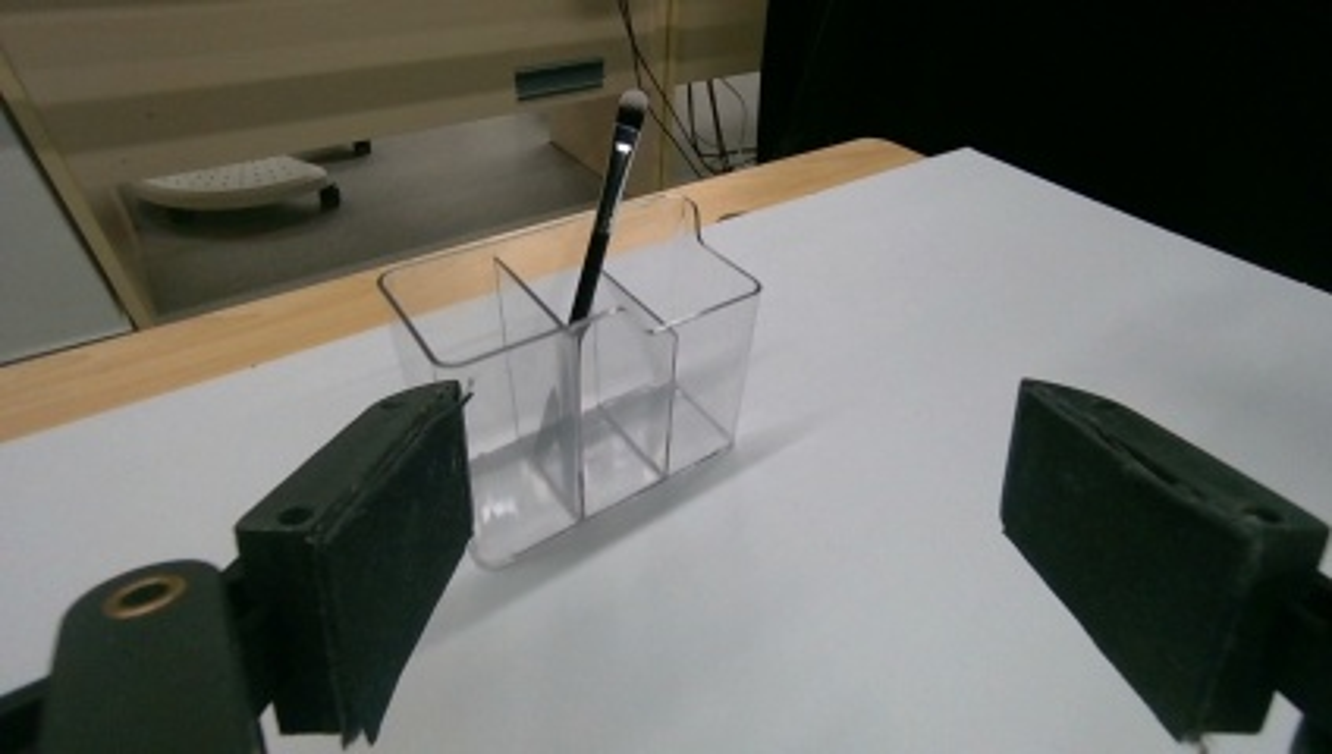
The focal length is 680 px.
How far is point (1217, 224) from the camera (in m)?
1.069
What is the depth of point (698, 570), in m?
0.264
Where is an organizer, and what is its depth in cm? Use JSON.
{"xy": [604, 409], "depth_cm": 24.3}
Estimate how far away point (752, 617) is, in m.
0.250
